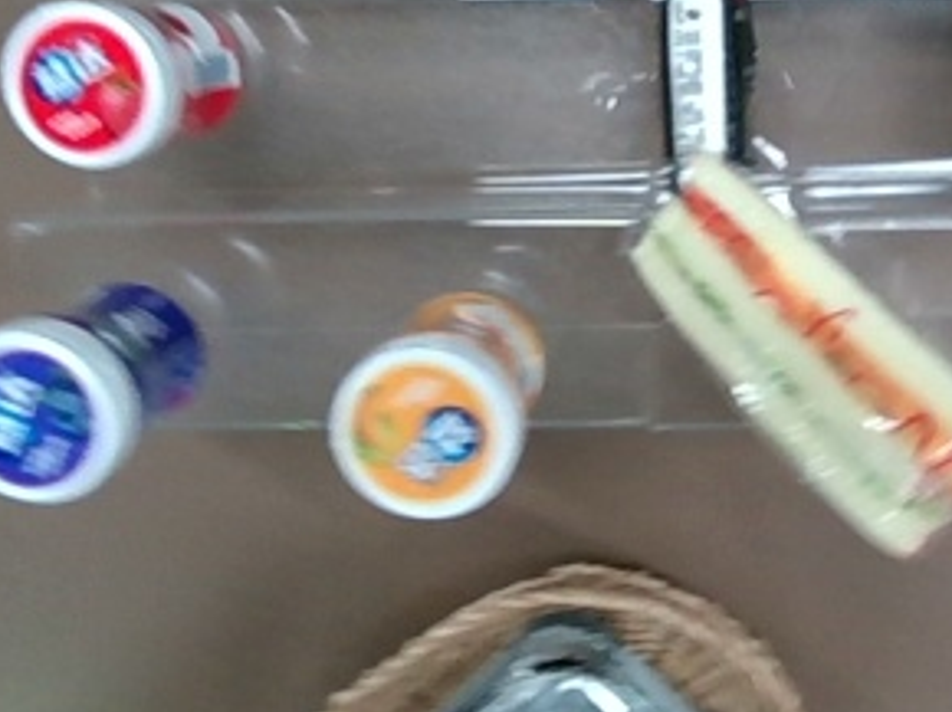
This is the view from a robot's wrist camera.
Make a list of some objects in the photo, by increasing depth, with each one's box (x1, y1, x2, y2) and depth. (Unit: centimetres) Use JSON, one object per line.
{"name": "white-capped bottle", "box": [328, 292, 548, 518], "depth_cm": 37.8}
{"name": "white-capped bottle", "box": [0, 0, 263, 171], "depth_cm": 42.1}

